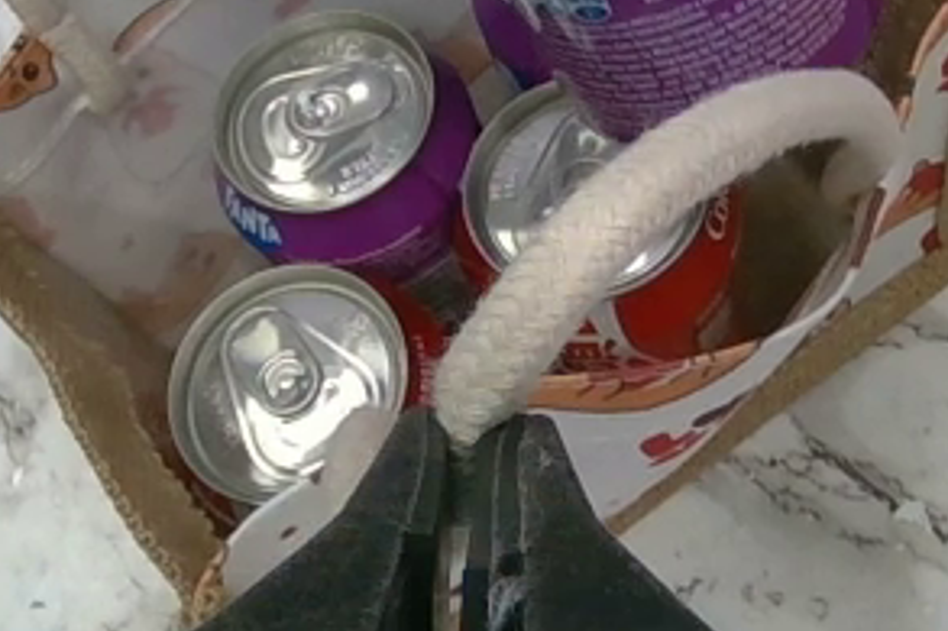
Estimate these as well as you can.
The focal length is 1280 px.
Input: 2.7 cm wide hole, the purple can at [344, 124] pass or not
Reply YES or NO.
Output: NO
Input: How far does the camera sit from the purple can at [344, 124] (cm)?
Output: 29.4 cm from the camera.
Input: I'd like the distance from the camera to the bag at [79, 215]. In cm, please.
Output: Its depth is about 31.3 cm.
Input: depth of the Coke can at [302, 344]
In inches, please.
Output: About 10.7 in.
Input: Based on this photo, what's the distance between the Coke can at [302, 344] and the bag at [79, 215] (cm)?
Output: Around 8.0 cm.
